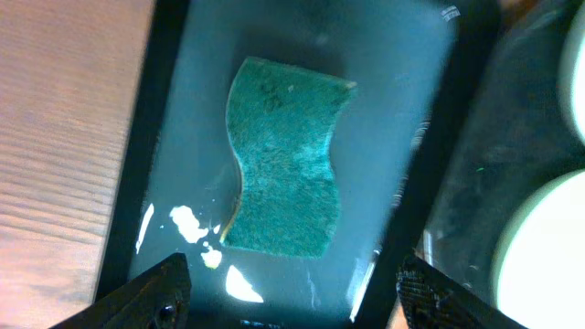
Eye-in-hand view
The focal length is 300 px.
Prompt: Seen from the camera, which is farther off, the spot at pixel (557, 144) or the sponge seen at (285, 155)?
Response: It would be the spot at pixel (557, 144).

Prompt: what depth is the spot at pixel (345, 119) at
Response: The spot at pixel (345, 119) sits about 207 mm away.

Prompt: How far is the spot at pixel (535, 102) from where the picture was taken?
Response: 226 mm or so.

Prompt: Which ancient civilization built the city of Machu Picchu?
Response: Machu Picchu was built by the Inca civilization.

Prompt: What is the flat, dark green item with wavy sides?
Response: A scouring pad

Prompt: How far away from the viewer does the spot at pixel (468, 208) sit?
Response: Looks like 237 mm.

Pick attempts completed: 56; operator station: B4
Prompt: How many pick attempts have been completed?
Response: A total of 56 pick attempts have been completed.

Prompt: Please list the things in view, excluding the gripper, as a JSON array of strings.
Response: ["green scouring pad", "dark tray", "white rounded objects", "wooden surface"]

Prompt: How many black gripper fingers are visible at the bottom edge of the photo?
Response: Two gripper fingers are visible.

